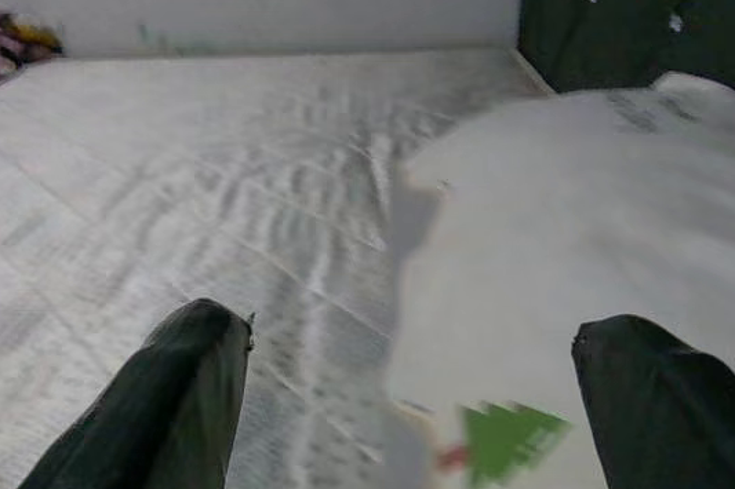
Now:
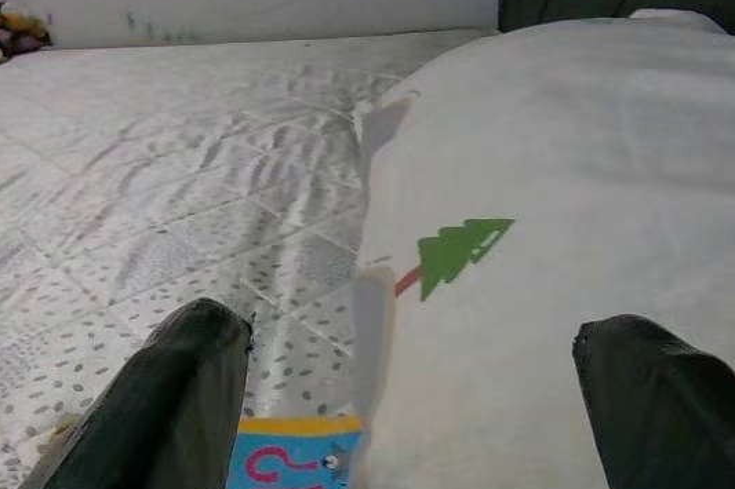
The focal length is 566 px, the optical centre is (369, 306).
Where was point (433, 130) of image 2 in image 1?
[472, 262]
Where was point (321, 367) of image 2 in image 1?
[349, 475]
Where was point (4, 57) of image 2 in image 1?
[17, 69]
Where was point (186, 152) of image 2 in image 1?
[204, 196]
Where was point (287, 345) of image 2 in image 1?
[314, 447]
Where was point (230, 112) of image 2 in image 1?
[247, 146]
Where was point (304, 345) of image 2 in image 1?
[331, 447]
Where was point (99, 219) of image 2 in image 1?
[120, 282]
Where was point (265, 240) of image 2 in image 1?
[287, 313]
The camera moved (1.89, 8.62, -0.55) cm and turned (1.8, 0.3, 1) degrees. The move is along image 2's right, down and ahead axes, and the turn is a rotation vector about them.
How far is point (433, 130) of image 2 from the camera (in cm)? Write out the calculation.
Match in image 1: (472, 262)
Lens distortion: small
Corrected for the turn = (472, 262) rotated by (-1.8, -0.3, -1) degrees = (468, 278)
Shift in y = 278 - 130 = 148 px
Pixels from centre = 278 - 306 = -28 px
Depth = (focal length · move down - pixels from centre · move ahead) / shift = (566 · 8.62 - (-28) · (-0.55)) / 148 = (4878.92 - 15.4) / 148 = 4863.52 / 148 = 32.9 cm
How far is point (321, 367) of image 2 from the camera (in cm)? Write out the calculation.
Match in image 1: (349, 475)
Lens distortion: small
Corrected for the turn = (349, 475) rotated by (-1.8, -0.3, -1) degrees = (349, 495)
Shift in y = 495 - 367 = 128 px
Pixels from centre = 495 - 306 = 189 px
Depth = (focal length · move down - pixels from centre · move ahead) / shift = (566 · 8.62 - 189 · (-0.55)) / 128 = (4878.92 - (-103.95)) / 128 = 4982.87 / 128 = 38.9 cm
